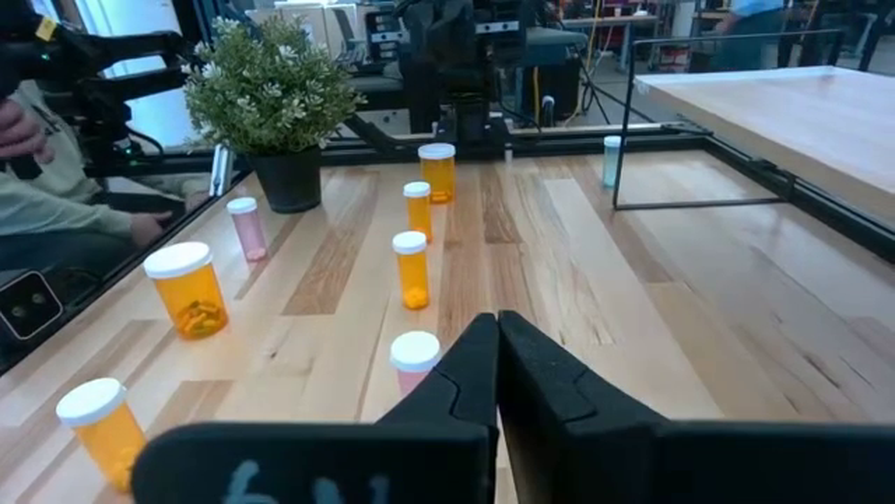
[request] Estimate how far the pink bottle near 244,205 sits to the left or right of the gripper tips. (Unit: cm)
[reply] 21.7 centimetres left to line up with the pink bottle near 244,205.
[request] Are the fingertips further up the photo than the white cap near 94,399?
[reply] Yes.
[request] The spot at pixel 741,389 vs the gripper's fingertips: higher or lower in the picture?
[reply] The spot at pixel 741,389 is lower in the picture.
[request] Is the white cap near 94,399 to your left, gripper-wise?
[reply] Yes
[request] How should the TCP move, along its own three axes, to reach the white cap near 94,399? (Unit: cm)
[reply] The TCP reaches the white cap near 94,399 after a tool-frame translation of 18.7 centimetres left, 8.7 centimetres down and 8.4 centimetres forward.
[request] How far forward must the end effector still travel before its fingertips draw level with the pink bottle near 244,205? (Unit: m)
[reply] Around 0.332 metres forward.
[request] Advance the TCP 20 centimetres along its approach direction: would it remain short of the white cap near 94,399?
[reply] No
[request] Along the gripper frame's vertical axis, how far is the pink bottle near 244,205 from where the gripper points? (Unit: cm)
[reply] For the arm to point straight at the pink bottle near 244,205, its up/down shift in the end effector's frame is 5.3 centimetres down.
